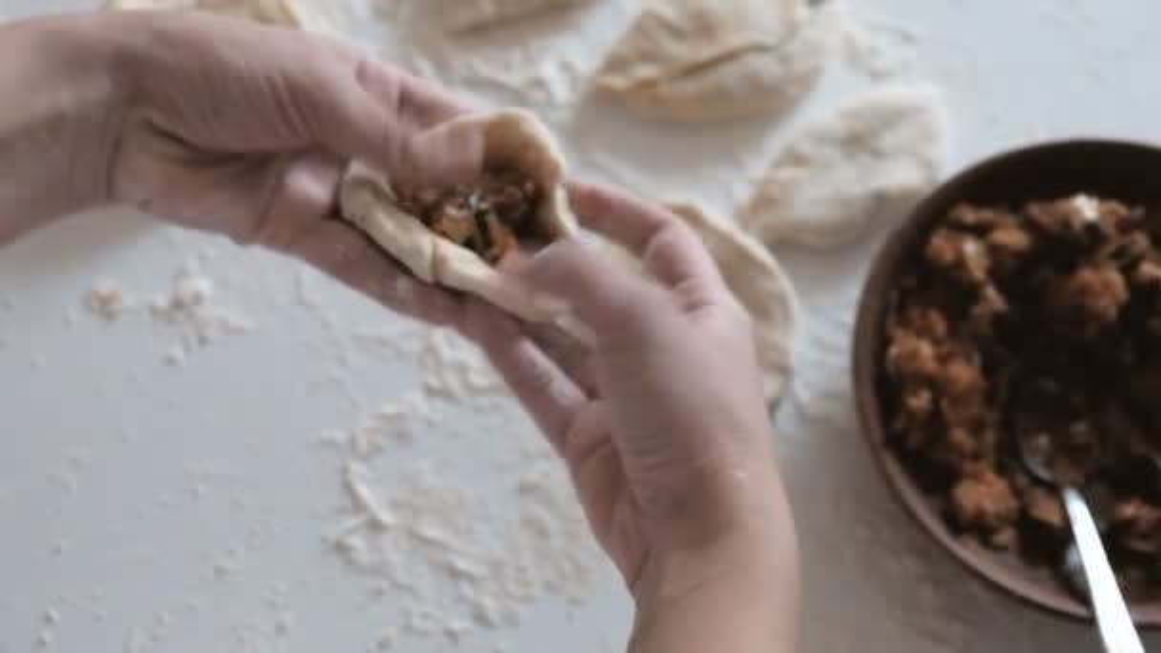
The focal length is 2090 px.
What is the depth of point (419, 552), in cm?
80.2
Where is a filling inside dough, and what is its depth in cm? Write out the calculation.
Pixel: (480, 212)
Edges: (396, 201), (535, 216)
Span in pixels = √((535 - 396)² + (216 - 201)²) = 140 px
Actual span ≈ 4.9 cm
Distance = focal length × actual span / span in pixels = 2090 × 4.9 / 140 = 73.2 cm
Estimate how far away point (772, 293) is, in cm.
80.5
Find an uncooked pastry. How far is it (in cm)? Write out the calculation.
Pixel: (457, 258)
Edges: (371, 237), (564, 191)
Span in pixels = √((564 - 371)² + (237 - 191)²) = 198 px
Actual span ≈ 6.8 cm
Distance = focal length × actual span / span in pixels = 2090 × 6.8 / 198 = 71.8 cm
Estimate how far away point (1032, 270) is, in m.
0.791
